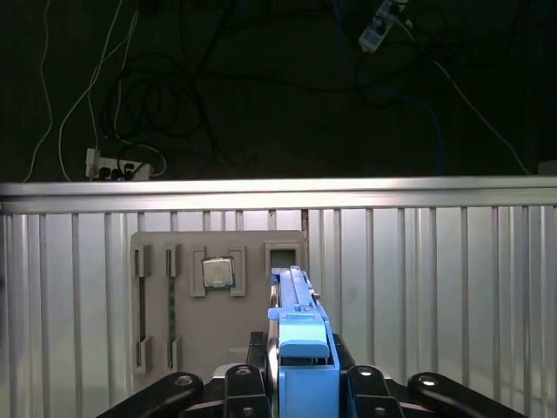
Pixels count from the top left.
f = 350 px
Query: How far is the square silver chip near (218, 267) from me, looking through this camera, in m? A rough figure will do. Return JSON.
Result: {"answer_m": 0.40}
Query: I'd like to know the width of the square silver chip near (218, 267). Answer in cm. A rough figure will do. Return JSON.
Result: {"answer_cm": 3}
